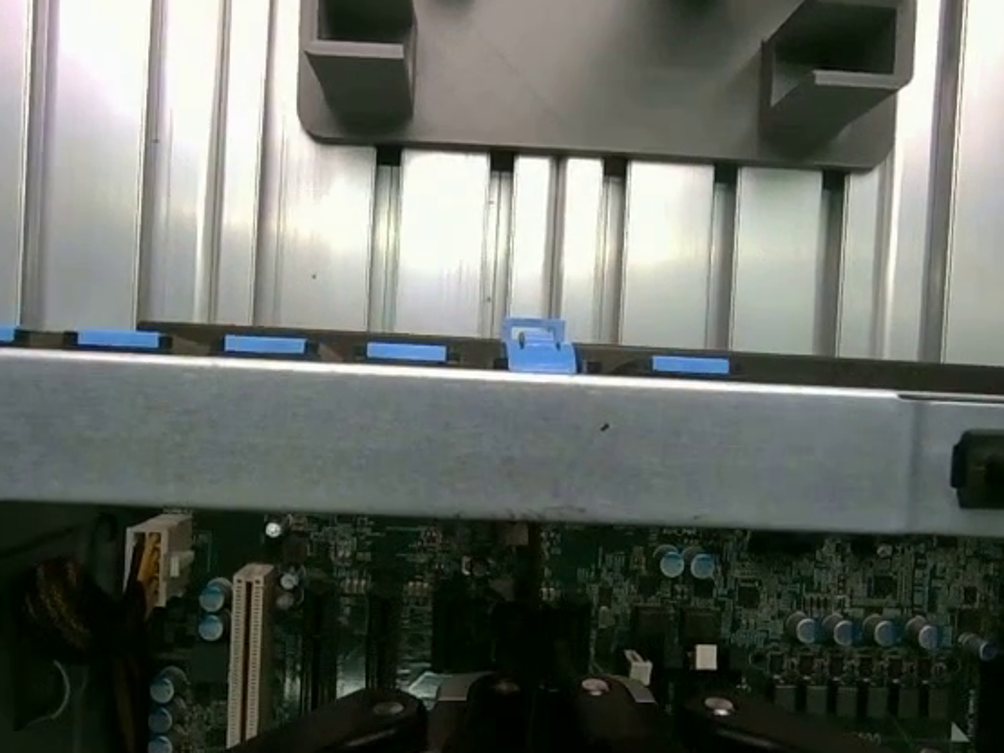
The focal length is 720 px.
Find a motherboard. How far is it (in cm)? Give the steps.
Position in the image: (867, 634)
Edge pixels: (152, 646), (999, 646)
Apparent size = 999 - 152 = 847 px
Physical size ≈ 27.6 cm
Depth = focal length * physical size / apparent size = 720 * 27.6 / 847 = 23.5 cm
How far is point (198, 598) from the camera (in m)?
0.226
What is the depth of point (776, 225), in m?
0.254
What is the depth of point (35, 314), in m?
0.245
